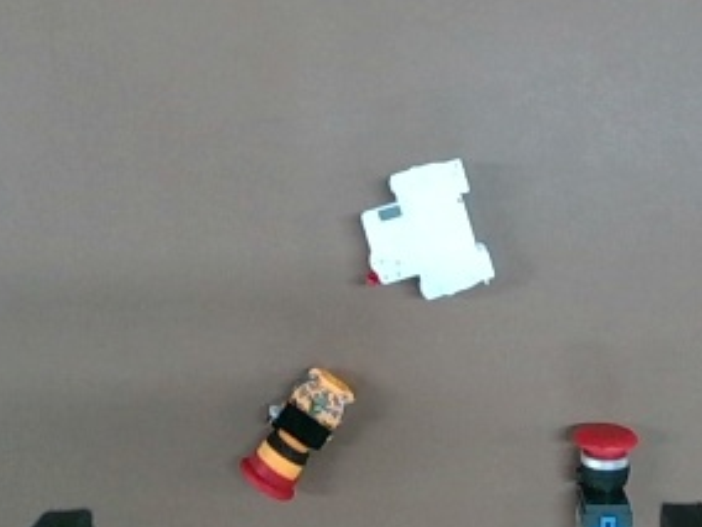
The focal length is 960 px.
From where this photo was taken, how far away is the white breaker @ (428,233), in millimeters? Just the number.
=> 563
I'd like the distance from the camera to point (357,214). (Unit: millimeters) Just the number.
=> 602
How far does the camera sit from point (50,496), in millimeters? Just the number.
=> 640
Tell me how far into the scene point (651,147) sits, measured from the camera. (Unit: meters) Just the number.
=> 0.578
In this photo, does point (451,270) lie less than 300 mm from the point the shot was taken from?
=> No
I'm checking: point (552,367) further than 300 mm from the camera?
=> Yes
